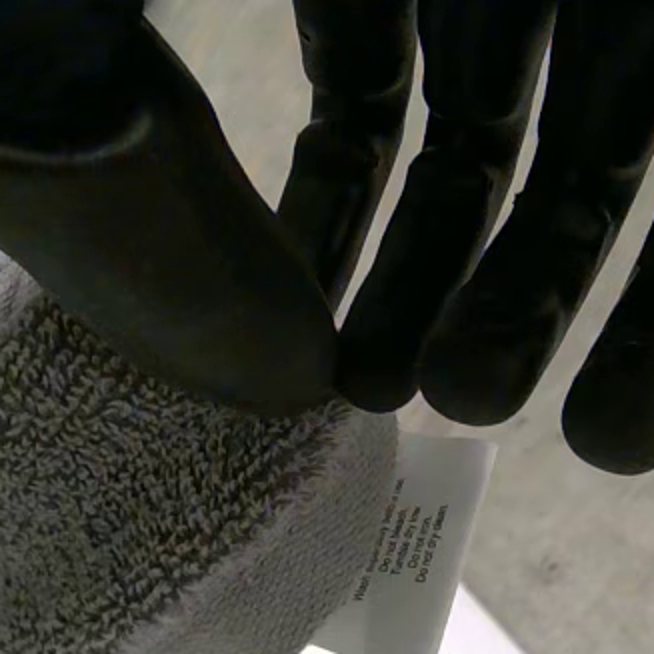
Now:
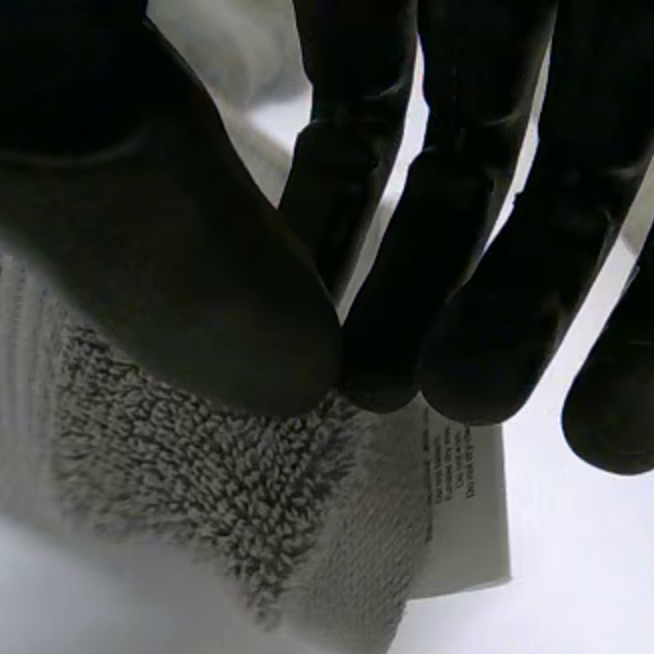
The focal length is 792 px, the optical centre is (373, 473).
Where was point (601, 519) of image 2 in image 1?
out of view
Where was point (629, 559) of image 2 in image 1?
out of view
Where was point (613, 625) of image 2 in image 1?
out of view
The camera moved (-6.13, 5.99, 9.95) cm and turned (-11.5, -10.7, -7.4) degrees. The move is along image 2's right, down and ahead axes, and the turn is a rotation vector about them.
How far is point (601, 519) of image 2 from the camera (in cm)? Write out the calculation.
In image 1: out of view, so can't triangulate
Depth ≈ 37.6 cm
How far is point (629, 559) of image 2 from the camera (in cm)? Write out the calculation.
In image 1: out of view, so can't triangulate
Depth ≈ 37.1 cm
